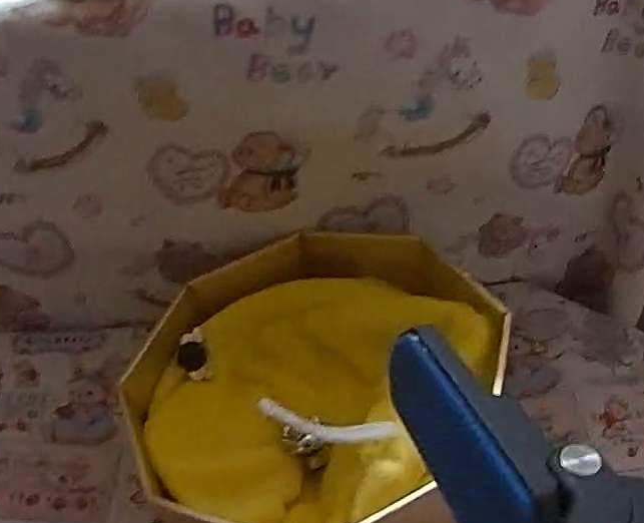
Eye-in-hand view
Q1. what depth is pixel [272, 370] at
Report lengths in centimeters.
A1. about 21.8 cm

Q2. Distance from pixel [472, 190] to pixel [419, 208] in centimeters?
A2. about 2.2 cm

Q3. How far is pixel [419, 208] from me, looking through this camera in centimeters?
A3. about 23.3 cm

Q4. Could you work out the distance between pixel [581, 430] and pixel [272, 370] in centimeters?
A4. about 12.0 cm

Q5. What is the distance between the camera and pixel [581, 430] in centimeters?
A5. about 21.3 cm

